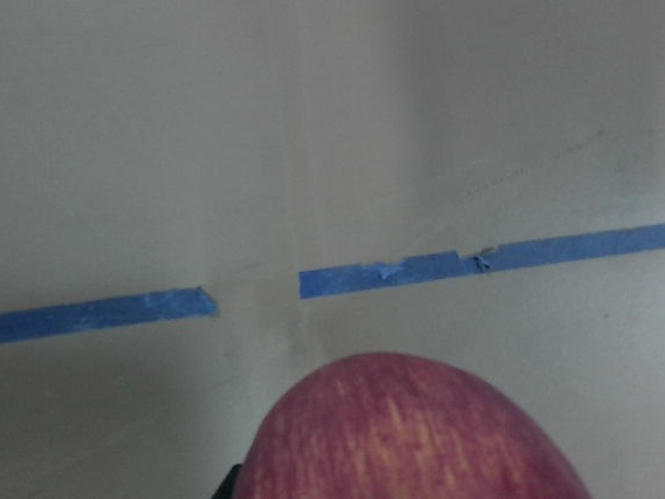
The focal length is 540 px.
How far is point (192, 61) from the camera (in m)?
0.173
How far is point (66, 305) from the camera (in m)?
0.179
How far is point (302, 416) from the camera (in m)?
0.132
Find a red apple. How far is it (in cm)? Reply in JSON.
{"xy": [392, 457], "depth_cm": 11.5}
